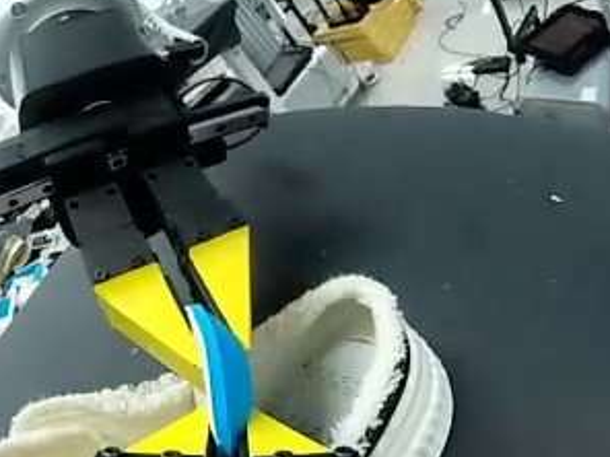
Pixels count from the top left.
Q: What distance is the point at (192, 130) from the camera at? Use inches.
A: 6.7 inches
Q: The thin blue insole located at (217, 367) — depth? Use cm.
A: 9.5 centimeters
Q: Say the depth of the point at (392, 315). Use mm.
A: 136 millimeters
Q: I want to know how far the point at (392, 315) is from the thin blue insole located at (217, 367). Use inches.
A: 2.5 inches
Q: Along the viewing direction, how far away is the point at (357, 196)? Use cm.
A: 25.9 centimeters
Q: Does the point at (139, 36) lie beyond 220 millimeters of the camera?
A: no
